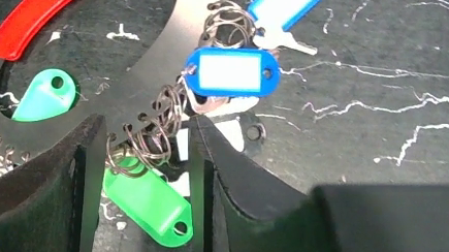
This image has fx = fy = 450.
1. If the arm adds an item to the right end of the row formed by the blue tag seen at (226,71) and the green key seen at (143,195), which one does it go next to, the green key seen at (143,195) or the blue tag seen at (226,71)? Format: JSON
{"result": "the blue tag"}
2. If the image were spun half a turn in its own plane, would the green key seen at (143,195) lie to the right or left of the blue tag seen at (226,71)? Format: JSON
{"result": "right"}
3. Sweeping your gaze up the frame from its lower edge, which would you notice first, the green key seen at (143,195) or the blue tag seen at (226,71)? Format: JSON
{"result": "the green key"}
